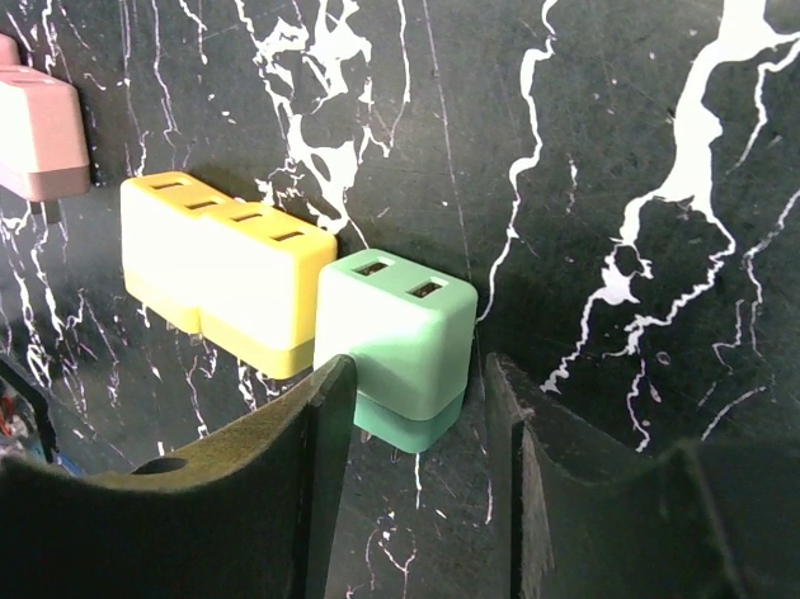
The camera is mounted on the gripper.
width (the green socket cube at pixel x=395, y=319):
44 mm
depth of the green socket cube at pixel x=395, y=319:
139 mm
